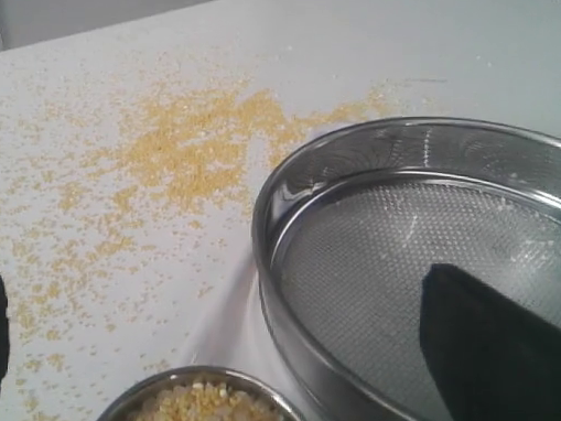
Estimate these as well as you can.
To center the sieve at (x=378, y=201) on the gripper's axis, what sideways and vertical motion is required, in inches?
right: 4 in, down: 3 in
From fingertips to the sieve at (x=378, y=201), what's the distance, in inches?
about 9 in
